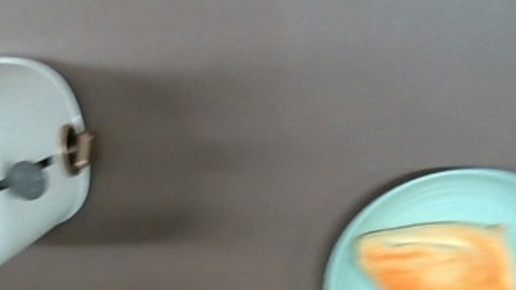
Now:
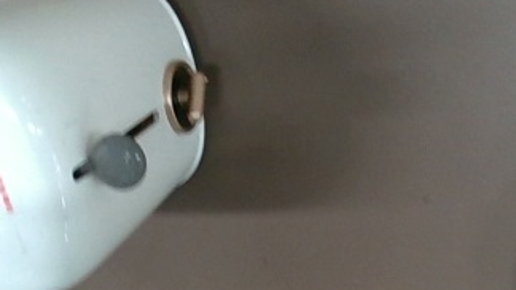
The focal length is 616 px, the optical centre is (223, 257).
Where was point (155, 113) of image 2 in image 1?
[52, 158]
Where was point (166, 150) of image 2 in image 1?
[59, 185]
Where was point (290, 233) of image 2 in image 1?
[151, 261]
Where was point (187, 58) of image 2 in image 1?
[78, 123]
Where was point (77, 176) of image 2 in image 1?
out of view
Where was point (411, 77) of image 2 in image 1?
[234, 145]
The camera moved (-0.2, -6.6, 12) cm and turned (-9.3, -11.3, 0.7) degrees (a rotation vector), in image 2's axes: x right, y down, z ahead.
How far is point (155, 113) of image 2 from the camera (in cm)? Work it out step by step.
Match in image 1: (52, 158)
Lens distortion: small
Corrected for the turn = (52, 158) rotated by (9.3, 11.3, -0.7) degrees = (172, 58)
Shift in y = 58 - 113 = -55 px
Pixels from centre = 58 - 257 = -199 px
Depth = (focal length × move down - pixels from centre × move ahead) / shift = (616 × (-6.6) - (-199) × 12) / (-55) = (-4065.6 - (-2388)) / (-55) = -1677.6 / (-55) = 30.5 cm
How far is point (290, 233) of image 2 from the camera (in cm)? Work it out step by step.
Match in image 1: (151, 261)
Lens distortion: small
Corrected for the turn = (151, 261) rotated by (9.3, 11.3, -0.7) degrees = (272, 160)
Shift in y = 160 - 233 = -73 px
Pixels from centre = 160 - 257 = -97 px
Depth = (focal length × move down - pixels from centre × move ahead) / shift = (616 × (-6.6) - (-97) × 12) / (-73) = (-4065.6 - (-1164)) / (-73) = -2901.6 / (-73) = 39.7 cm
